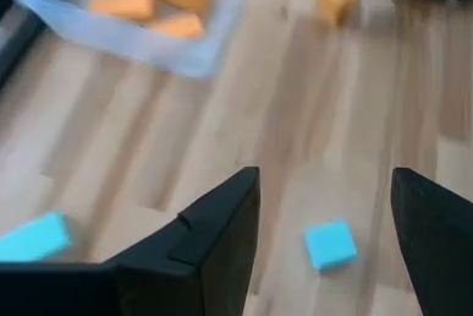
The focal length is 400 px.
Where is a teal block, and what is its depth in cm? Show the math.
Location: (330, 245)
Edge pixels: (308, 253), (353, 239)
Size in pixels = √((353 - 308)² + (253 - 239)²) = 47 px
True size ≈ 3.6 cm
Depth = focal length · true size / size in pixels = 400 · 3.6 / 47 = 30.6 cm
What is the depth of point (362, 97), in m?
0.40
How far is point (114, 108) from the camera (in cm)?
37.0
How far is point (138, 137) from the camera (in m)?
0.36
